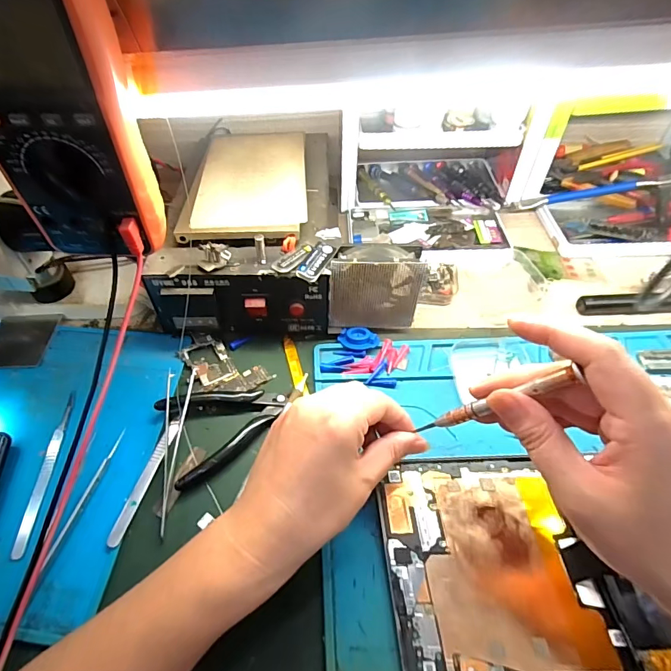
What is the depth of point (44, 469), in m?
0.338
